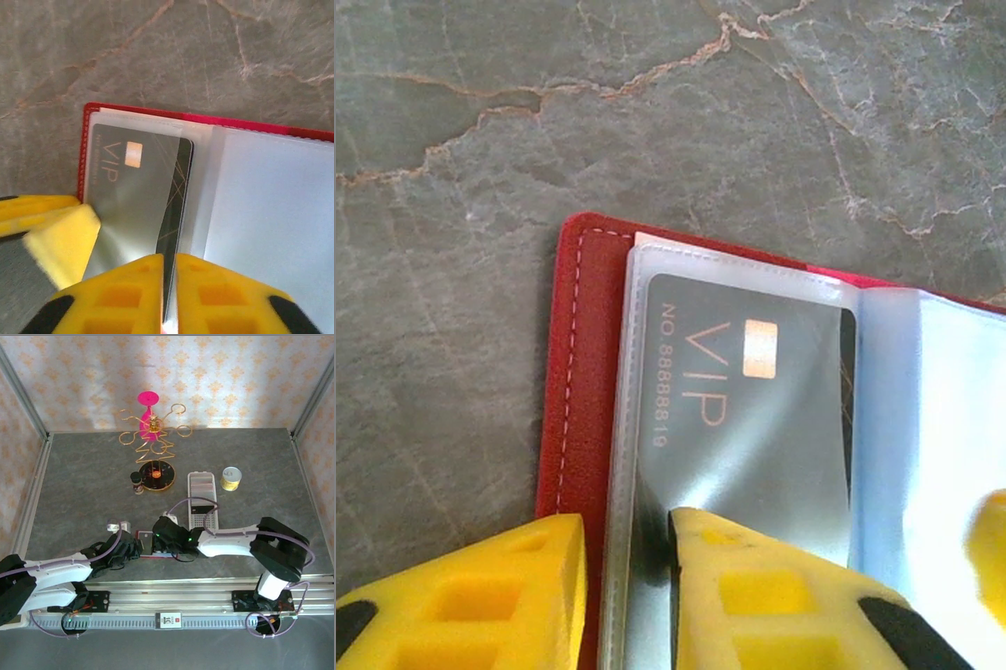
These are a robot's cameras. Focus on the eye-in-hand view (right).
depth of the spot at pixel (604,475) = 9.3 cm.
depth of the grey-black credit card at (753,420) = 10.6 cm.
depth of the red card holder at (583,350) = 9.4 cm.
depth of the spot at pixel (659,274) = 9.7 cm.
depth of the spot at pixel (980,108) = 18.4 cm.
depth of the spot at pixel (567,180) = 10.2 cm.
